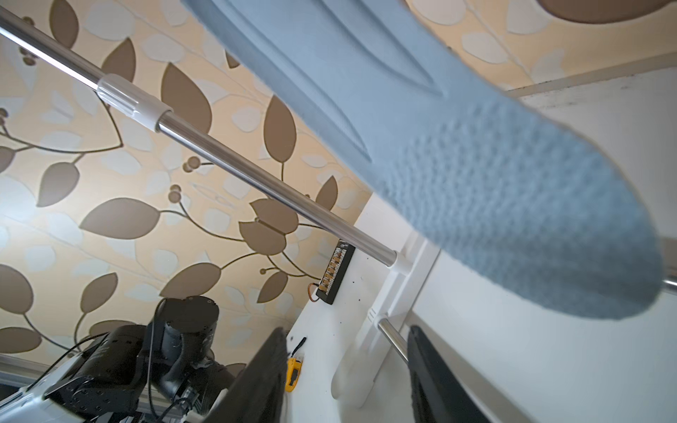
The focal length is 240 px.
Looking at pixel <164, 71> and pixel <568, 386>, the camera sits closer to pixel <568, 386>.
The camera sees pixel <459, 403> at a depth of 6.3 cm.
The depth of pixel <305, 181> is 65.2 cm.
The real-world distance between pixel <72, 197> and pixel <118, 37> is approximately 33.9 cm.
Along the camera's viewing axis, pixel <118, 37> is 48.9 cm out.
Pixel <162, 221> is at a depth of 58.5 cm.
